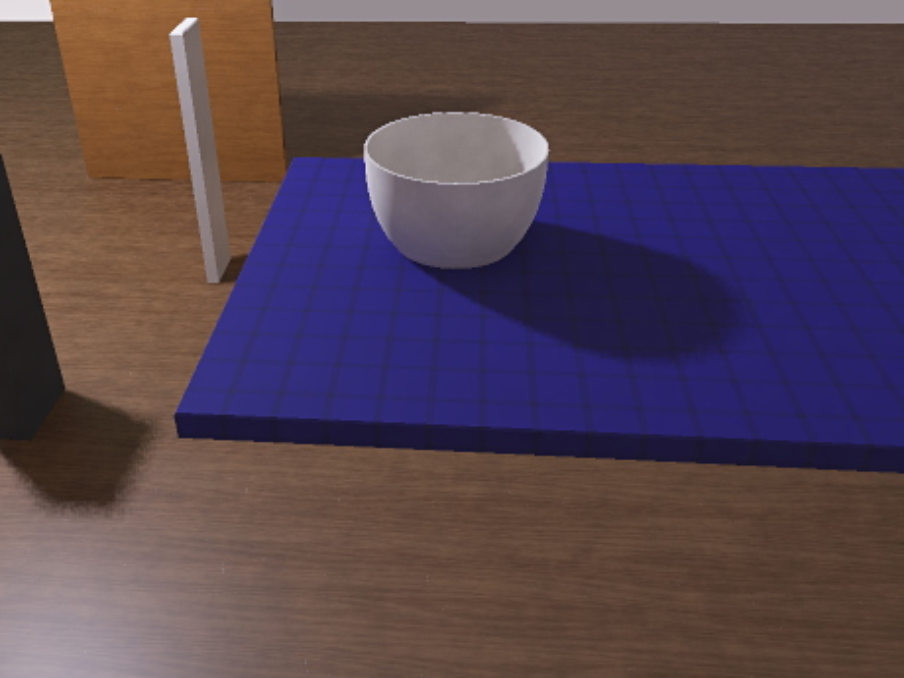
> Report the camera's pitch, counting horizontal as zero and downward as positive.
35 degrees
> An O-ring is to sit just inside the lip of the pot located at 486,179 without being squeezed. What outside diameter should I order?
19.9 centimetres
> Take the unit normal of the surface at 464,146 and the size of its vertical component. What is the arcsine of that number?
6 degrees
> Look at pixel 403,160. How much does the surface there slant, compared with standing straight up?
9 degrees
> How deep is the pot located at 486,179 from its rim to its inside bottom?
11.0 centimetres
